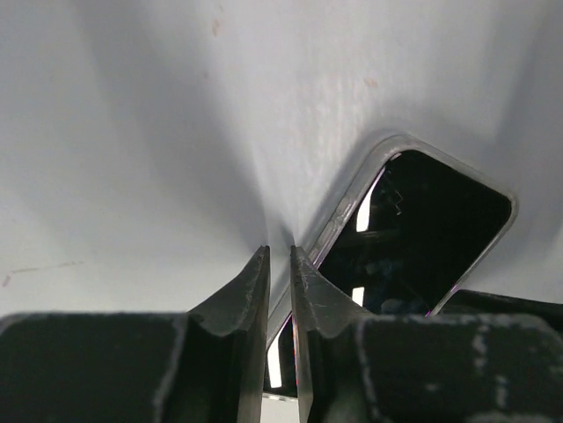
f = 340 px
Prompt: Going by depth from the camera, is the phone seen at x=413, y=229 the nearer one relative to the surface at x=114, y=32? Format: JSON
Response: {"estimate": false}

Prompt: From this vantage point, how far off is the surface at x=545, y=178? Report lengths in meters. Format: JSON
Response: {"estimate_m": 0.154}

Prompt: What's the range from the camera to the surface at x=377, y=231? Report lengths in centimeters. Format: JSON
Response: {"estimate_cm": 14.5}

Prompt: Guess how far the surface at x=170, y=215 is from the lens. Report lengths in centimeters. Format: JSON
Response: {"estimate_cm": 13.6}

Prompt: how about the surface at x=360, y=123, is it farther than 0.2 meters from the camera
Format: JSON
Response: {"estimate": false}

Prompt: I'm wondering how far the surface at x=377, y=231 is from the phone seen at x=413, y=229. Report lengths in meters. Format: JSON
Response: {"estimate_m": 0.017}

